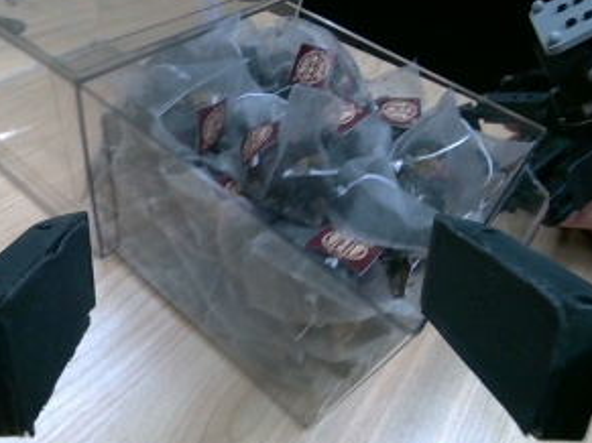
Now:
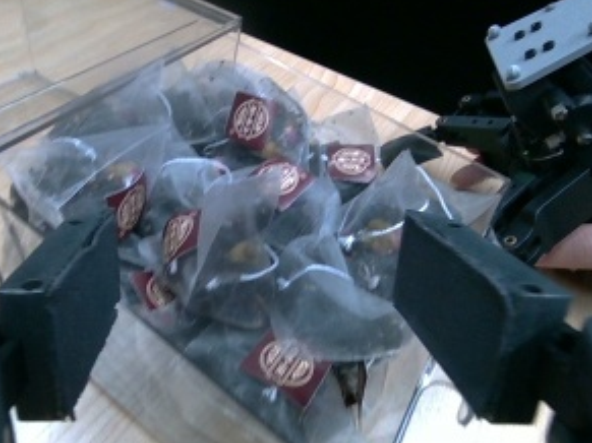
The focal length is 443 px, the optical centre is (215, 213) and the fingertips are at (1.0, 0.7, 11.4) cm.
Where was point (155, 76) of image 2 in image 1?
[231, 27]
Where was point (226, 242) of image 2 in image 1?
[293, 155]
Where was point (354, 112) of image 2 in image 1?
[404, 70]
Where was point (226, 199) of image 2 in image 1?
[299, 115]
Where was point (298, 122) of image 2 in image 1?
[353, 75]
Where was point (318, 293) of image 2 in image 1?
[372, 198]
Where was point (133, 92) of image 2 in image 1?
[212, 38]
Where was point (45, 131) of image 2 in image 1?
[145, 60]
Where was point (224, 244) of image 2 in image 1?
[292, 156]
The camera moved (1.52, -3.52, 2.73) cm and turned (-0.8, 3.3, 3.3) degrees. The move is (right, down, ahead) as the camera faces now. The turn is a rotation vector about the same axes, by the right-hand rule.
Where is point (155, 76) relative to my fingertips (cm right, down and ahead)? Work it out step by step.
In image 1: (231, 27)
Lens distortion: small
With the camera's turn undone = (231, 27) rotated by (0.8, -3.3, -3.3) degrees = (195, 20)
Disparity in y = 20 − 76 = -56 px
Pixels from centre = 20 − 213 = -193 px
Depth = (focal length × move down − pixels from centre × move ahead) ÷ disparity = (443 × (-3.52) − (-193) × 2.73) ÷ (-56) = (-1559.36 − (-526.89)) ÷ (-56) = -1032.47 ÷ (-56) = 18.4 cm
Right of the camera = (x − centre x) × depth ÷ focal length = (155 − 215) × 18.4 ÷ 443 = -2.5 cm
Down from the camera = (y − centre y) × depth ÷ focal length = (76 − 213) × 18.4 ÷ 443 = -5.7 cm
From the fingertips = (right, down, depth) − fingertips = (-2.5, -5.7, 18.4) − (1.0, 0.7, 11.4) = (-3.5, -6.4, 7.0) cm
Is that point where the fingertips would close? no
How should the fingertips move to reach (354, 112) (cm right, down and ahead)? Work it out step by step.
In image 1: (404, 70)
Lens distortion: small
With the camera's turn undone = (404, 70) rotated by (0.8, -3.3, -3.3) degrees = (367, 57)
Disparity in y = 57 − 112 = -55 px
Pixels from centre = 57 − 213 = -156 px
Depth = (focal length × move down − pixels from centre × move ahead) ÷ disparity = (443 × (-3.52) − (-156) × 2.73) ÷ (-55) = (-1559.36 − (-425.88)) ÷ (-55) = -1133.48 ÷ (-55) = 20.6 cm
Right of the camera = (x − centre x) × depth ÷ focal length = (354 − 215) × 20.6 ÷ 443 = 6.5 cm
Down from the camera = (y − centre y) × depth ÷ focal length = (112 − 213) × 20.6 ÷ 443 = -4.7 cm
From the fingertips = (right, down, depth) − fingertips = (6.5, -4.7, 20.6) − (1.0, 0.7, 11.4) = (5.5, -5.4, 9.2) cm
Is that point where the fingertips would close? no
